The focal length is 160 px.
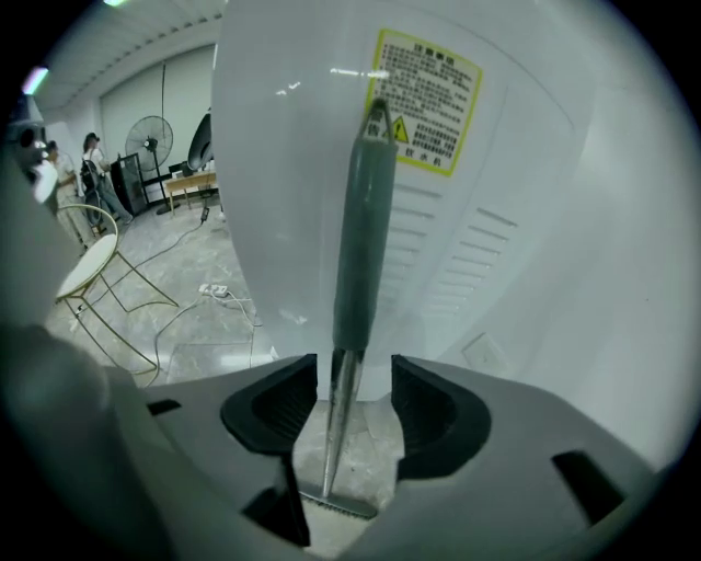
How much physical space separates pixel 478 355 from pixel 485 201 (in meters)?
0.392

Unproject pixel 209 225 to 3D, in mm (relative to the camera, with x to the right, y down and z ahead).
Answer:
(-1474, -514, 1318)

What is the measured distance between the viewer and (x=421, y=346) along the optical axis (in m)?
0.220

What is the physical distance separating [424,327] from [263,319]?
0.185m

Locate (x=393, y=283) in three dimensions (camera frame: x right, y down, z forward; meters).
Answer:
(0.032, 0.006, 0.135)

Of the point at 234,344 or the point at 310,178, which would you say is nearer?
the point at 310,178

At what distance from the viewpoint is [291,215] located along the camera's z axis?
9.8 centimetres

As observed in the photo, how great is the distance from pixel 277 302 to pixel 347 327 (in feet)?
0.315

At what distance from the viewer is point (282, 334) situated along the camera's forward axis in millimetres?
189

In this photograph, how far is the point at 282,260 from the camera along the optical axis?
0.397ft

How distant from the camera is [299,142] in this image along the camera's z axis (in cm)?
7.1

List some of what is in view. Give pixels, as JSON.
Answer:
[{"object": "white water dispenser", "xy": [493, 196]}, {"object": "fan", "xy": [147, 144]}]

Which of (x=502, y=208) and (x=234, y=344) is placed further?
(x=234, y=344)

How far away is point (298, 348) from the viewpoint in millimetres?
211

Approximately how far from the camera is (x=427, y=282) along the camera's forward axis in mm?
135

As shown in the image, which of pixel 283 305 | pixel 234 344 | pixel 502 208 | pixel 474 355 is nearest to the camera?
pixel 502 208

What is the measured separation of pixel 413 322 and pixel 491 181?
14.9 centimetres

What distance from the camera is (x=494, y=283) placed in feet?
0.461
